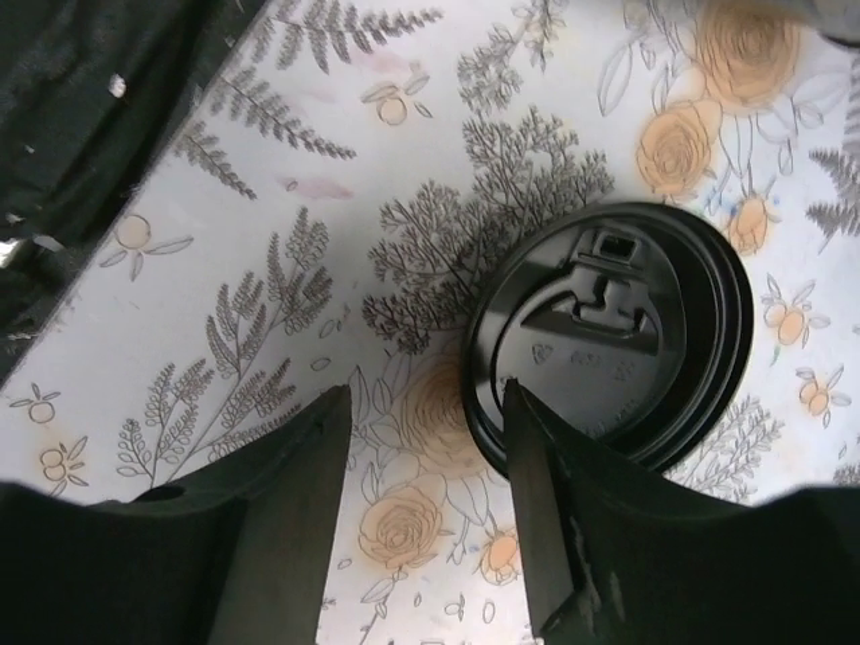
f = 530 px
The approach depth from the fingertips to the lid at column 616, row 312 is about 26 millimeters.
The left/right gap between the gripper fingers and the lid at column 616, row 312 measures 58 millimeters to the right.
